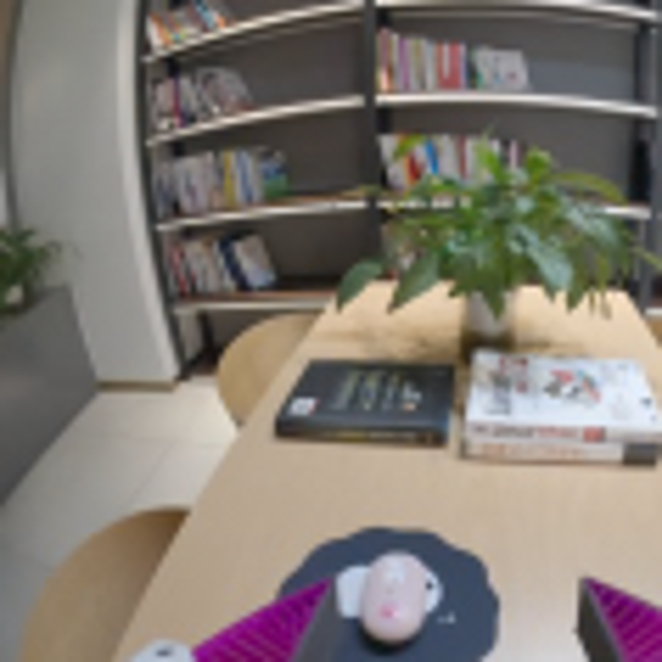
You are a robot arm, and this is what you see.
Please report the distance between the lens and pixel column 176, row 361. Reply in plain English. 2.58m from the camera.
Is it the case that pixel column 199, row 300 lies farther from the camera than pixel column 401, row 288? Yes
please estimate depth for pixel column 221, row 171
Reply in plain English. Maybe 2.17m.
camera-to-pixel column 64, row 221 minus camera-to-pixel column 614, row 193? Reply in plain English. It's 1.60m deeper.
